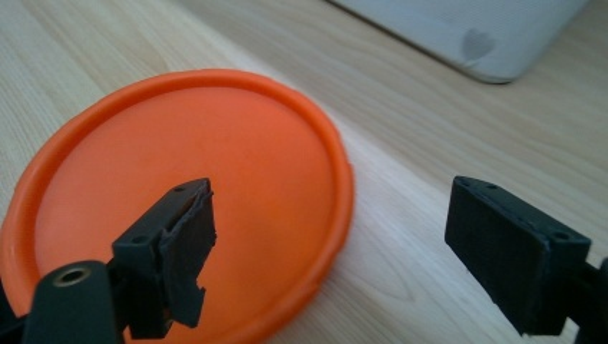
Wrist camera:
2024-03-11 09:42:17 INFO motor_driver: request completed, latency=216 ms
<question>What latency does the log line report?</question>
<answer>The log line reports a latency of 216 ms.</answer>
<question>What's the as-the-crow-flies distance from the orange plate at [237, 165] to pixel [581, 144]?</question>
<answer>My estimate is 19.3 cm.</answer>
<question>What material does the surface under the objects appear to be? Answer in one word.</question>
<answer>Wood</answer>
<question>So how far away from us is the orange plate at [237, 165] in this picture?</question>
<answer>It's about 16.7 cm away.</answer>
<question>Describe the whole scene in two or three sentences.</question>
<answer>A round orange disc with a raised rim, like a plate or lid, lies on a light wood-grain surface. Two black gripper fingers reach in from the lower left and the right. Part of a grey object with a rounded corner shows at the top right.</answer>
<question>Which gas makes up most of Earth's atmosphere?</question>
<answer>Nitrogen makes up most of Earth's atmosphere.</answer>
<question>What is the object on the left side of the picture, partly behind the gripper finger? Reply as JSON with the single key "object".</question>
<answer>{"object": "round orange disc with a raised rim, like a plate or lid"}</answer>
